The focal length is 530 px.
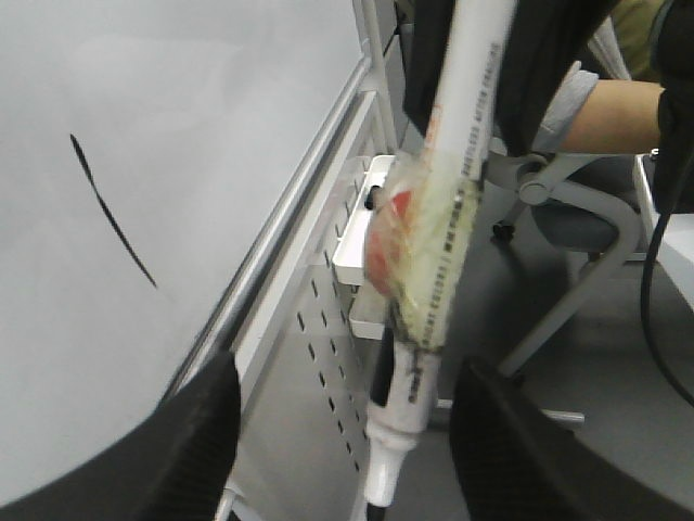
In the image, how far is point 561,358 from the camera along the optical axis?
1243mm

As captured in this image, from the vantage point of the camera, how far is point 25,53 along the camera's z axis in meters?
0.196

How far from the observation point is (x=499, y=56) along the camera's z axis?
0.115 metres

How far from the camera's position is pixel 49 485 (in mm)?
66

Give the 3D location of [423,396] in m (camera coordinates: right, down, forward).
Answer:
(0.018, 0.037, 0.125)

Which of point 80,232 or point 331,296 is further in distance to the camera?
point 331,296

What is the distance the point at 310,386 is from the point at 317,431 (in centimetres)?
4.9

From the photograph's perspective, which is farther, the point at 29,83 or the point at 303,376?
the point at 303,376

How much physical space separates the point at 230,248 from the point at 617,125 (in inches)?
18.95

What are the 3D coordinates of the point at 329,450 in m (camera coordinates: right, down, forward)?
(-0.018, 0.209, 0.529)

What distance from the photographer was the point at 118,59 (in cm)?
23.9

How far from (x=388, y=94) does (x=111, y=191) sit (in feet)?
1.628

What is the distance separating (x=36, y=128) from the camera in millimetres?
199

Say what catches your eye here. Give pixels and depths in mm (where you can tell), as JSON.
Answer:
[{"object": "office chair", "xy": [576, 223], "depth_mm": 879}, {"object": "small white tray", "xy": [362, 234]}]

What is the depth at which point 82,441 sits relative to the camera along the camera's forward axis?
22.1 centimetres

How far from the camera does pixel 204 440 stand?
3.41 inches

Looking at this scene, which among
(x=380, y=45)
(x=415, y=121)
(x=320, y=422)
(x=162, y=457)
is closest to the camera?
(x=162, y=457)

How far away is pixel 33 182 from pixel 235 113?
0.529ft
